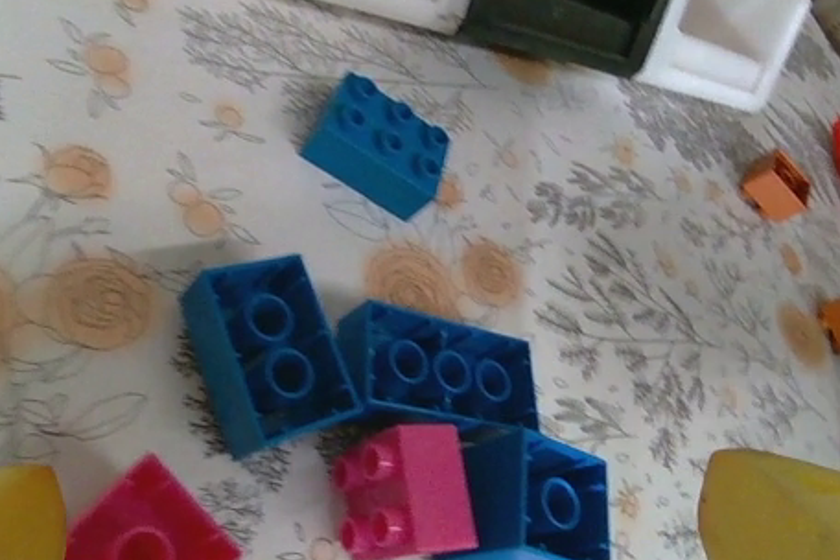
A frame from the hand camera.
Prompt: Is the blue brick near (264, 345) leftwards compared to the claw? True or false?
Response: True.

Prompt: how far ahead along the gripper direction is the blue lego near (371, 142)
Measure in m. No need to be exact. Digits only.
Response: 0.17

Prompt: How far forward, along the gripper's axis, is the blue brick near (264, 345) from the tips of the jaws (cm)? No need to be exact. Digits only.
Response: 9

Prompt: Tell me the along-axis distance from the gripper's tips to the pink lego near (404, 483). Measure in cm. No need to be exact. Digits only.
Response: 7

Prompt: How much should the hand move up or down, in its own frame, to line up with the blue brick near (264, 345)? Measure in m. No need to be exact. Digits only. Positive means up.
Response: -0.04

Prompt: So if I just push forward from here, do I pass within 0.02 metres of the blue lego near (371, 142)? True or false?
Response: True.

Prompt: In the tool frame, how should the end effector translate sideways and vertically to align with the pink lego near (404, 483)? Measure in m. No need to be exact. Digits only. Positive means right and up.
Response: 0.01, -0.06

